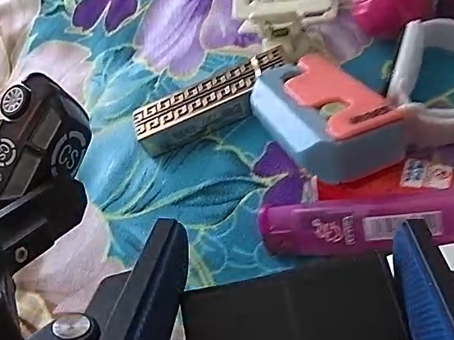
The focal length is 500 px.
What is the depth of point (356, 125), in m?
0.167
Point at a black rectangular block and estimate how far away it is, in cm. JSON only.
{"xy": [297, 330], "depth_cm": 10.3}
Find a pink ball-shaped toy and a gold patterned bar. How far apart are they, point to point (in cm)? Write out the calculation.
Pink ball-shaped toy: pixel (391, 3), depth: about 21.5 cm
Gold patterned bar: pixel (199, 109), depth: about 22.7 cm
Offset across the image: about 9.8 cm
Depth offset = 22.7 - 21.5 = 1.2 cm
Distance = sqrt(offset across the image^2 + depth offset^2) = sqrt(9.8^2 + 1.2^2) = 9.9 cm
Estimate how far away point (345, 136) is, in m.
0.165
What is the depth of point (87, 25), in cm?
31.8
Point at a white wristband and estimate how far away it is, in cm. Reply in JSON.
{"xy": [444, 73], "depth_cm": 22.4}
